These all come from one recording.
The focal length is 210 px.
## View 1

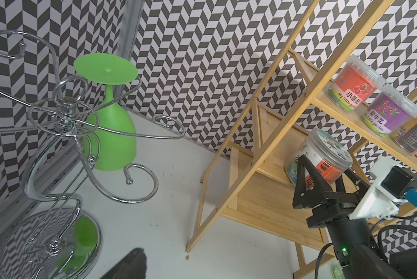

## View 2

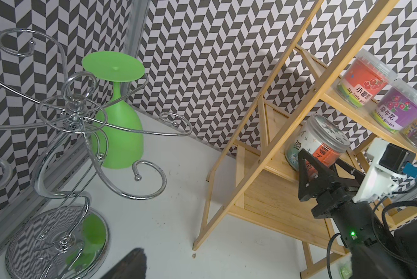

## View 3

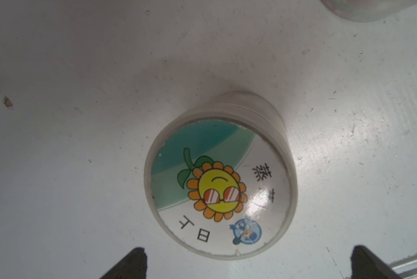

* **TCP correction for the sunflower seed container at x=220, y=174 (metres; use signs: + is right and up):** [-0.009, 0.022]
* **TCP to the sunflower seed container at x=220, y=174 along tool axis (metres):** 0.023
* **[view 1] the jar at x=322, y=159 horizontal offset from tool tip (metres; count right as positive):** 0.139
